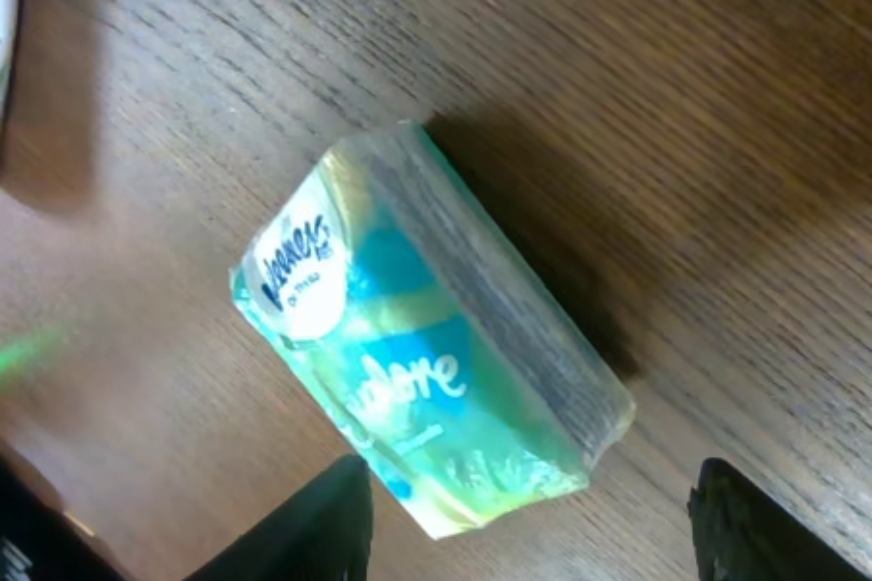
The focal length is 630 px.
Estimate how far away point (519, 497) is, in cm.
11.4
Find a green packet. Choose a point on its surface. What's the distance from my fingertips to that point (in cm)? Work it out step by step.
Where the fingertips would meet: at (529, 490), depth: about 9.5 cm
Green packet: at (388, 292), depth: about 10.7 cm
Forward = object depth - fingertip depth = 10.7 - 9.5 = 1.2 cm
Right of the fingertips: about -2.4 cm
Down from the fingertips: about -2.9 cm
Straight-line distance = sqrt(forward^2 + right^2 + down^2) = sqrt(1.2^2 + (-2.4)^2 + (-2.9)^2) = 4.0 cm
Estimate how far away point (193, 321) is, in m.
0.198
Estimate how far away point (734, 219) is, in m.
0.108
